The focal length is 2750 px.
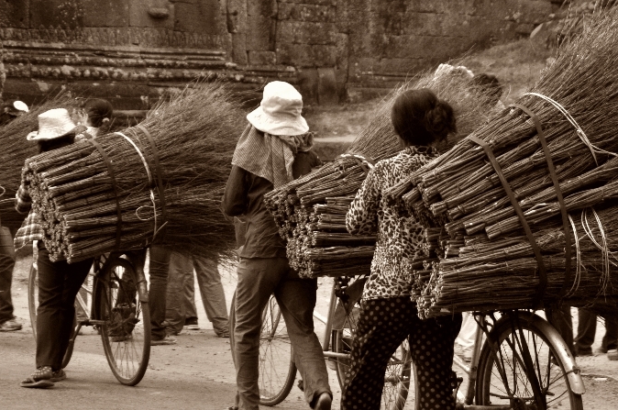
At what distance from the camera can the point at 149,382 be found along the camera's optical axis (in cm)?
1631

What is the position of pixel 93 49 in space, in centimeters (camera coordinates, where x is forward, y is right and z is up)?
(3597, -282, 204)

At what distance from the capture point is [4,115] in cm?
2213

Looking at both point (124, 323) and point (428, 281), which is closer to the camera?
point (428, 281)

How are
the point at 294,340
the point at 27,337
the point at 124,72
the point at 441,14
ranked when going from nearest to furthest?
1. the point at 294,340
2. the point at 27,337
3. the point at 124,72
4. the point at 441,14

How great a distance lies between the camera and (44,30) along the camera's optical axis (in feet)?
118

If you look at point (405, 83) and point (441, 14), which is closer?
point (405, 83)

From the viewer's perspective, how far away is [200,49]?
1473 inches

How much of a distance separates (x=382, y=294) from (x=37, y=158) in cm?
469

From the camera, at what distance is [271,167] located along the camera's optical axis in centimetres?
1359

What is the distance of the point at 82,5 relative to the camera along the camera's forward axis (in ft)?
119

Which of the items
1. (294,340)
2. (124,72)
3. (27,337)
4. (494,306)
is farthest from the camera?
(124,72)

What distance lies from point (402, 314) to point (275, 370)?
4491 mm

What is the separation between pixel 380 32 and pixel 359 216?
1464 inches

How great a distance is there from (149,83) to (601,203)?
26053mm

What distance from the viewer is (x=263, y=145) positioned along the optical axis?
44.7 feet

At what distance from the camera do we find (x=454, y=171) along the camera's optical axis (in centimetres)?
1033

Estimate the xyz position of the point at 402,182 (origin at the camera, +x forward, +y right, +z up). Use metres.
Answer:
(10.55, 0.36, 0.09)

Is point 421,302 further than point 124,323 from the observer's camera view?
No

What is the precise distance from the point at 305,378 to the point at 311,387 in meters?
0.08

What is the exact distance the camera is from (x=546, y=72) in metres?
10.9

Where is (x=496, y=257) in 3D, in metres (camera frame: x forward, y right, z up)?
(10.00, 0.68, -0.19)

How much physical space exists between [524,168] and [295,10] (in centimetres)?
3571
